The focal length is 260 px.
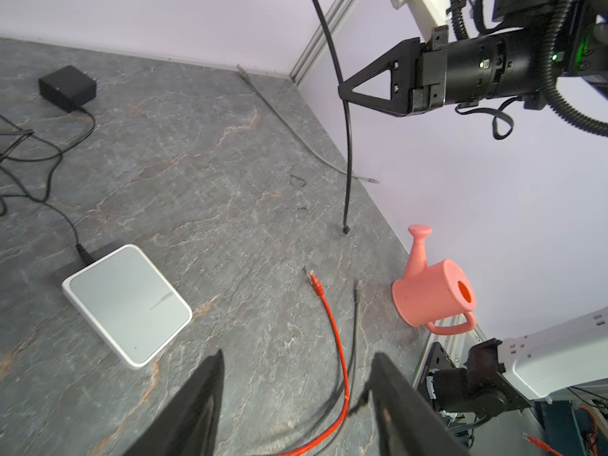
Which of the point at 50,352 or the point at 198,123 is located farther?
the point at 198,123

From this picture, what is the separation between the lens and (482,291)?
0.70 m

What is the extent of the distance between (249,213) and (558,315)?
739 mm

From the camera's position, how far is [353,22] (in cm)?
67.2

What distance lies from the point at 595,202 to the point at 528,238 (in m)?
0.12

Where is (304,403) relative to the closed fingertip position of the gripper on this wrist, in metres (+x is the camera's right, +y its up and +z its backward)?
(0.005, -0.162, -0.239)

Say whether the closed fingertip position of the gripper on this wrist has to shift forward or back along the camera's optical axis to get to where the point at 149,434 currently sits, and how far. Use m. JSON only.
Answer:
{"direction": "back", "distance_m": 0.036}

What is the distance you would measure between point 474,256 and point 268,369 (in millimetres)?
604

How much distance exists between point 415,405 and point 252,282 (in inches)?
12.42

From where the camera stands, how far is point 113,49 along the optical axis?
0.41 meters

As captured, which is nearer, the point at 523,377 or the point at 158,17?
the point at 523,377

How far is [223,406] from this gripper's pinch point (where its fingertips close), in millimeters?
240

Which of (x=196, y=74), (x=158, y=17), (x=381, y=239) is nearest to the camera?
(x=158, y=17)

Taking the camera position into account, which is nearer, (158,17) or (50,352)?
(50,352)

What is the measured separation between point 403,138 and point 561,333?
48.3 centimetres

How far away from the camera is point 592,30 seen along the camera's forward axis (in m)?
0.22

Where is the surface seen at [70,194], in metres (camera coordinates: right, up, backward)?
(-0.264, 0.035, -0.276)

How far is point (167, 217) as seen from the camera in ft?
1.09

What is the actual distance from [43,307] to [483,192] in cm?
78.4

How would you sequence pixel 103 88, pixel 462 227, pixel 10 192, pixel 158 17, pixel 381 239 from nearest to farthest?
pixel 10 192 < pixel 103 88 < pixel 158 17 < pixel 381 239 < pixel 462 227

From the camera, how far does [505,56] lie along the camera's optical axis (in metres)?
0.25

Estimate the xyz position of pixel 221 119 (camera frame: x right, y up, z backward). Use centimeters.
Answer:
(-16.0, 19.6, -48.3)

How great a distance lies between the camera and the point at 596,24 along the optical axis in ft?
0.73

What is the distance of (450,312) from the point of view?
487 mm

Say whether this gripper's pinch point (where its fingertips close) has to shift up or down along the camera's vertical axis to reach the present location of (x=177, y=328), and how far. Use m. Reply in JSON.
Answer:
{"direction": "down", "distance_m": 0.049}

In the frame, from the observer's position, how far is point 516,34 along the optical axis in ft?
0.81

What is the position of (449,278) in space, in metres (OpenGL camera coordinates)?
(0.262, -0.086, -0.481)
